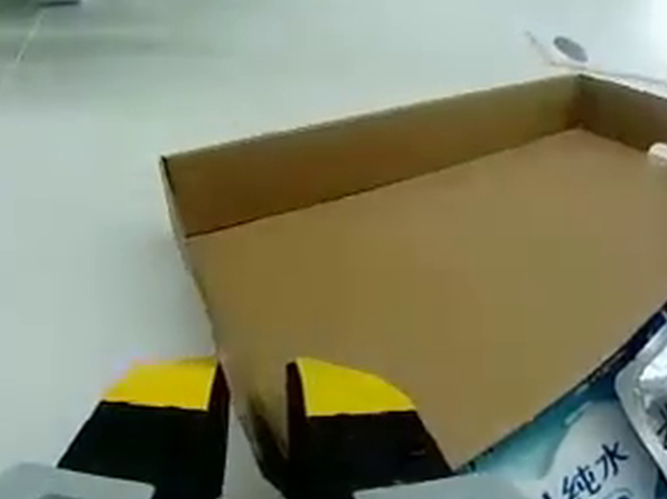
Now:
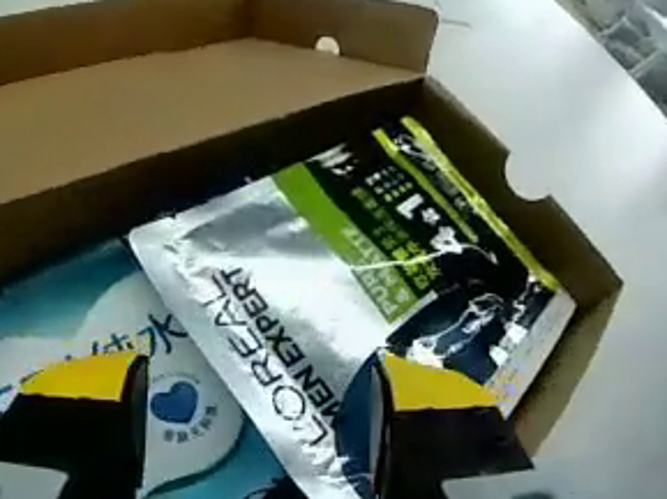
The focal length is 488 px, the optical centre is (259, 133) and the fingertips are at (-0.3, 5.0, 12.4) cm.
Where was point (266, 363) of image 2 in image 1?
out of view
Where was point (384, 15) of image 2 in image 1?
out of view
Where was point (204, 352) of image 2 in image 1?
[659, 474]
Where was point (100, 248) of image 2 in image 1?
[572, 394]
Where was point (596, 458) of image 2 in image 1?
out of view
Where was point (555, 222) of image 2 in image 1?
out of view
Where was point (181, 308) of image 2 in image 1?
[647, 438]
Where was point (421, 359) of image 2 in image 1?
out of view
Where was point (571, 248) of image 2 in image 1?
out of view
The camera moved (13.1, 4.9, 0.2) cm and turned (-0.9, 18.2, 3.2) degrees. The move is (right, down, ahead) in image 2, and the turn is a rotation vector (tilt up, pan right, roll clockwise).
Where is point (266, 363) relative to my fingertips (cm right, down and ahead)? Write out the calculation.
Same point in image 1: out of view, so can't triangulate
Depth by eye: about 13.9 cm
Right of the camera: about 0.2 cm
Down from the camera: about 7.1 cm
Offset = (right, down, depth) - fingertips = (0.2, 7.1, 13.9) - (-0.3, 5.0, 12.4) = (0.5, 2.1, 1.5) cm
Is that point where the fingertips would close? no
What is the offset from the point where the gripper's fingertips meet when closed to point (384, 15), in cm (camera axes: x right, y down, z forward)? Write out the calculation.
Same point in image 1: out of view, so can't triangulate
Depth by eye: about 27.0 cm
Right of the camera: about 7.2 cm
Down from the camera: about -6.8 cm
Offset = (right, down, depth) - fingertips = (7.2, -6.8, 27.0) - (-0.3, 5.0, 12.4) = (7.5, -11.8, 14.6) cm
Is that point where the fingertips would close? no
